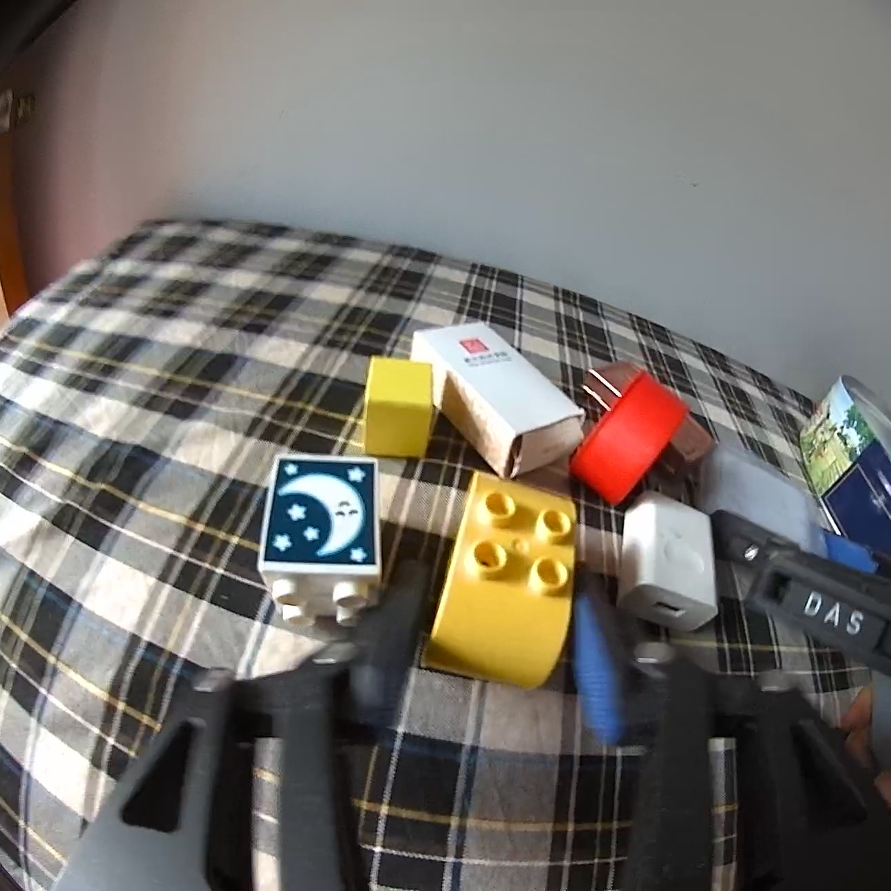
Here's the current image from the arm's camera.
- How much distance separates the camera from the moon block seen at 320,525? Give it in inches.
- 4.0 in
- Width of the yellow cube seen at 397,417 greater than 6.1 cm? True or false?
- false
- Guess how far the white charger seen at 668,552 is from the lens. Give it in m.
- 0.143 m
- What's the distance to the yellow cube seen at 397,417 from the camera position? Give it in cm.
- 14.9 cm
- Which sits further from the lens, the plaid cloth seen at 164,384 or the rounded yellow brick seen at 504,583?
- the plaid cloth
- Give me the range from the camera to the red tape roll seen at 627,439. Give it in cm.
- 14.8 cm
